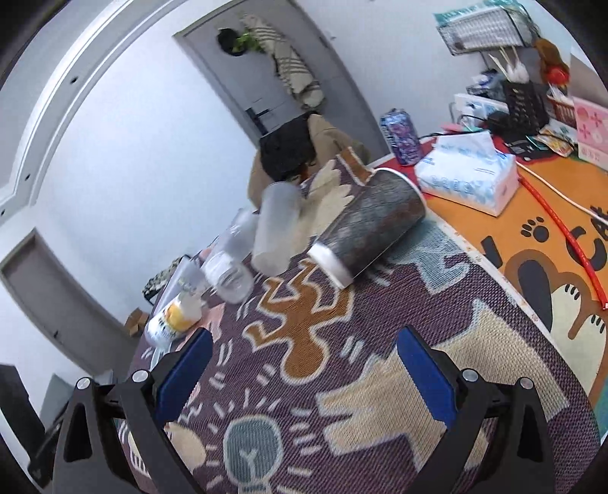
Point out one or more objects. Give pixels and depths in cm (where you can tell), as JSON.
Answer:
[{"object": "dark paper cup", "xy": [371, 231], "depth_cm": 24.0}, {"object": "purple can", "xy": [401, 137], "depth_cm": 37.7}, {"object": "tissue pack", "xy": [469, 173], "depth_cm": 22.0}, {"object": "orange mat", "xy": [532, 213]}, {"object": "frosted cup", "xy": [276, 228], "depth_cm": 39.3}, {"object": "patterned cloth", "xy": [380, 380], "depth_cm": 17.3}]

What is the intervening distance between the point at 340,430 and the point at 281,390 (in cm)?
8.2

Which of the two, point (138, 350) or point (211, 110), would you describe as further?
point (211, 110)

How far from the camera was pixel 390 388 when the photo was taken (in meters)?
0.162

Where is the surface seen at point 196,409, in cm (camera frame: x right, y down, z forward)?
(-14.7, 20.3, 24.7)

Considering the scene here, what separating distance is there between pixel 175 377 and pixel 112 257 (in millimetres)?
2627

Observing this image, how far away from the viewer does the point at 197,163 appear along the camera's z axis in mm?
1554

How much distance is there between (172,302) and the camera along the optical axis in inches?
15.17

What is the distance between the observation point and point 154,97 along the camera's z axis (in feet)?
3.864

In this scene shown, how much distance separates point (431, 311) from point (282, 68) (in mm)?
1654

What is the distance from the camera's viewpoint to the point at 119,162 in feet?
4.537

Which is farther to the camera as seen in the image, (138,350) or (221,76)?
(221,76)

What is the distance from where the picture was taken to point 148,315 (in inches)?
89.25

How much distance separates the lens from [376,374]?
179 mm

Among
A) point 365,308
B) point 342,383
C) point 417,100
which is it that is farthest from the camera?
point 417,100

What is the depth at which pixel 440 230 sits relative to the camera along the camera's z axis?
24.9 cm

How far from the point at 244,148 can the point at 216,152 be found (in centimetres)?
21.9

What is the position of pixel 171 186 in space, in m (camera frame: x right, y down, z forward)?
(-1.074, -0.606, 1.608)
